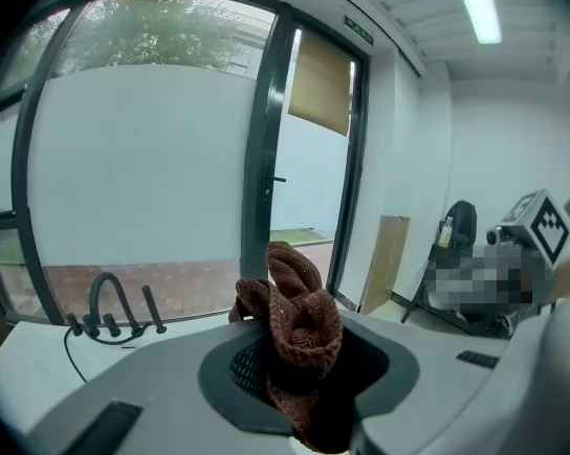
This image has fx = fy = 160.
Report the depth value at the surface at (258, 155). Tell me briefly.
Roughly 36.3 inches from the viewpoint.
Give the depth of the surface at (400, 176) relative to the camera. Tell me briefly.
Maybe 46.0 inches.
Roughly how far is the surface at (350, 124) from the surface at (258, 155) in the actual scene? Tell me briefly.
Looks like 36.0 inches.
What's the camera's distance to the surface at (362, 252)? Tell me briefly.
It's about 51.7 inches away.
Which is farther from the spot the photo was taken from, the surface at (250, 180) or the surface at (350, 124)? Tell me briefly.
The farther one is the surface at (350, 124).
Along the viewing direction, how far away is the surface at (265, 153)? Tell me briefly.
The camera is 37.3 inches from the surface at (265, 153).
